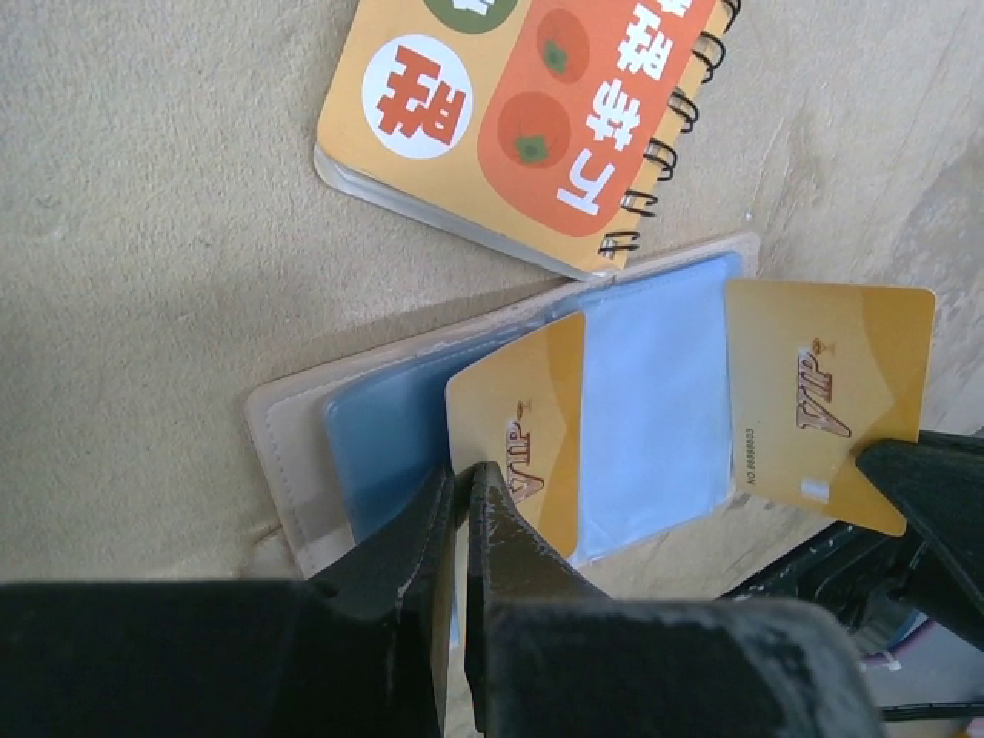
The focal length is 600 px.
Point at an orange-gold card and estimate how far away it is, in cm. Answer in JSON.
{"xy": [827, 360], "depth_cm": 17.3}
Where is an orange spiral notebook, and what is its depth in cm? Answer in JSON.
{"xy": [514, 123], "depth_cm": 12.5}
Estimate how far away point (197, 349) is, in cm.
12.2
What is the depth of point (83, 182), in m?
0.103
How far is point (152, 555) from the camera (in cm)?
13.4
